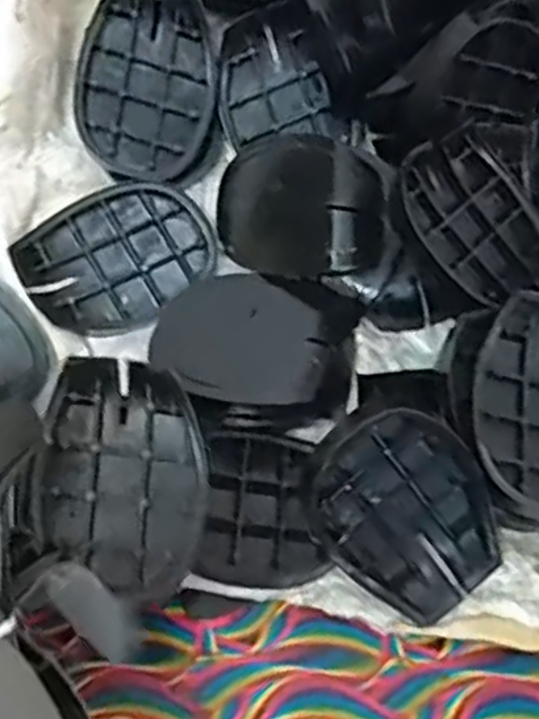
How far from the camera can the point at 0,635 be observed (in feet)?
1.105

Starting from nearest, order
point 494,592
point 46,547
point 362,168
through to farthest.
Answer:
point 46,547 < point 494,592 < point 362,168

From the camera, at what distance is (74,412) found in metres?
0.433

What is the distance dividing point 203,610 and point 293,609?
50 mm

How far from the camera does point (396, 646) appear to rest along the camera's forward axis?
0.444m

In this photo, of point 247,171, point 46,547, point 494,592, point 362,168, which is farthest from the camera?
point 247,171

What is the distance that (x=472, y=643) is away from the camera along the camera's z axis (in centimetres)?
44.2

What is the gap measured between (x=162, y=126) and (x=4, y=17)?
11.6 cm

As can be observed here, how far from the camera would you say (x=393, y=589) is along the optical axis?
1.506ft

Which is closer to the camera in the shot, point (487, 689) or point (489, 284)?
point (487, 689)

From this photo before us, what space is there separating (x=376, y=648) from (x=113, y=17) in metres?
0.425

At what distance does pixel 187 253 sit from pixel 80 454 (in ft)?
0.569

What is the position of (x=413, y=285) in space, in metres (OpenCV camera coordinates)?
(0.093, -0.048, 0.530)

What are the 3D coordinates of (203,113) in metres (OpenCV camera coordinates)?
(-0.044, -0.164, 0.542)

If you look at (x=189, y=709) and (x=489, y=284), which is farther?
(x=489, y=284)

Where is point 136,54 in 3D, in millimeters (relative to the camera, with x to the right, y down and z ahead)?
(-90, -206, 550)

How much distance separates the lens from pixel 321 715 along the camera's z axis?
1.393ft

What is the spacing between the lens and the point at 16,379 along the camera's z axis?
0.492 m

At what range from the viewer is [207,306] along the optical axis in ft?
1.655

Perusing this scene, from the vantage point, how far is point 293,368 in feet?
1.594

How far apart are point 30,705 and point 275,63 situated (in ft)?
1.392

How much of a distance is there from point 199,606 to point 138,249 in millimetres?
235

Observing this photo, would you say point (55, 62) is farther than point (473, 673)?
Yes
